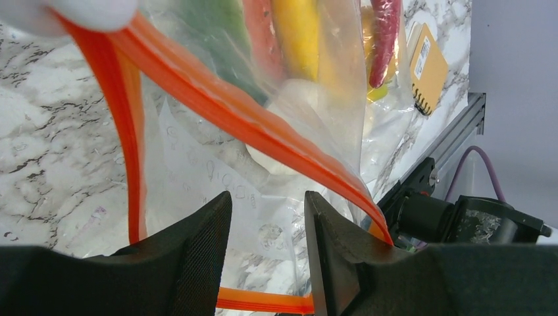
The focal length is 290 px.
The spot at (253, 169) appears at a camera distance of 22.7 centimetres.
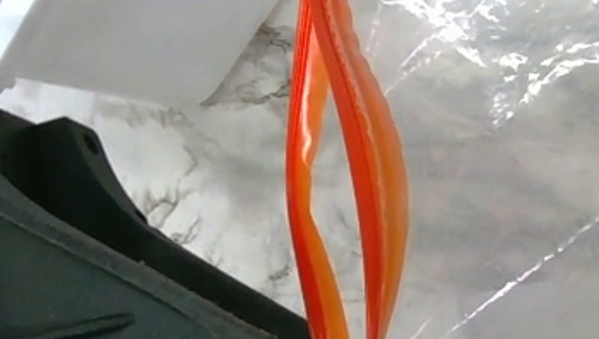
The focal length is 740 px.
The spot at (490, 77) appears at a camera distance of 34.9 centimetres.
